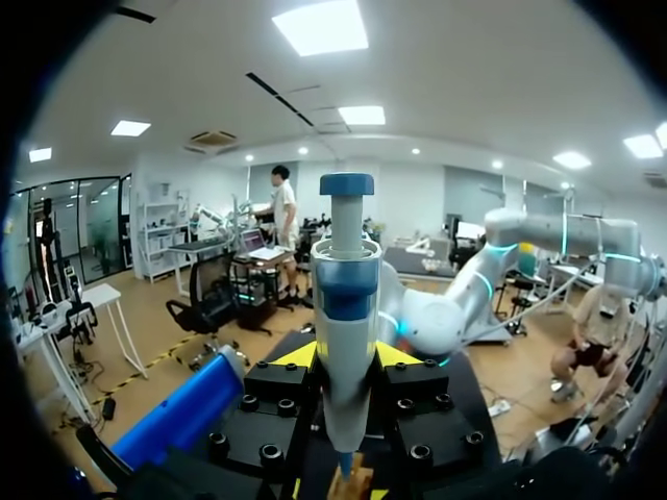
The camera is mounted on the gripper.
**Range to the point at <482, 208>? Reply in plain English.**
Estimated at 470cm.

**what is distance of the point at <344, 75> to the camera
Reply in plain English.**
Estimated at 165cm.

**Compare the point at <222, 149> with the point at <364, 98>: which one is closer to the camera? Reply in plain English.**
The point at <364, 98> is closer.

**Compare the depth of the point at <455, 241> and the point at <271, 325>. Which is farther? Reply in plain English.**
Farther: the point at <455, 241>

